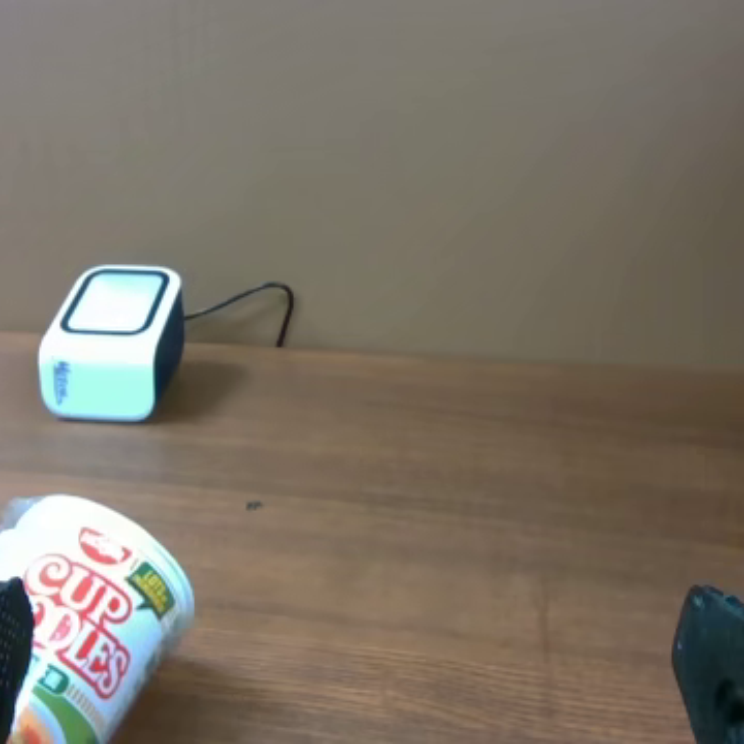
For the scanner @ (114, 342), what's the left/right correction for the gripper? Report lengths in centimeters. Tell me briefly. 18.0 cm left.
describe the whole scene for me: A brown wood-grain surface sits against a plain beige-grey wall. A white and dark boxy device with a black cable is at the back left, and a Cup Noodles container lies tilted at the front left. Dark gripper fingers poke in at the lower left and lower right edges, and the rest of the surface is mostly clear.
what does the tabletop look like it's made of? It looks like wood or a wood-grain laminate.
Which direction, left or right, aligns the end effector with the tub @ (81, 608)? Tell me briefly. Left, that's it.
